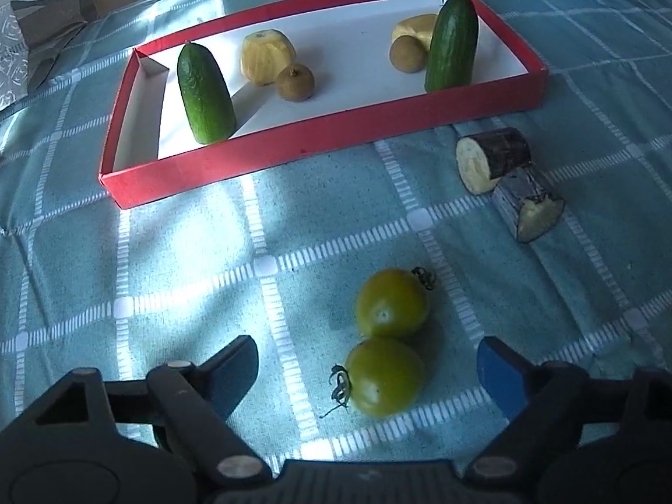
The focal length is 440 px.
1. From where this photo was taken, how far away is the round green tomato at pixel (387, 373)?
17 centimetres from the camera.
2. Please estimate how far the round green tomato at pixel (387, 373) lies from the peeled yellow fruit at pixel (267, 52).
About 25 centimetres.
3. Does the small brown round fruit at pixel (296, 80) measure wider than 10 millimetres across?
Yes.
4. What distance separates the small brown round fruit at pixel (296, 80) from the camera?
That's 29 centimetres.
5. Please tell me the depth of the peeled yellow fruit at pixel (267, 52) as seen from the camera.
I'd say 30 centimetres.
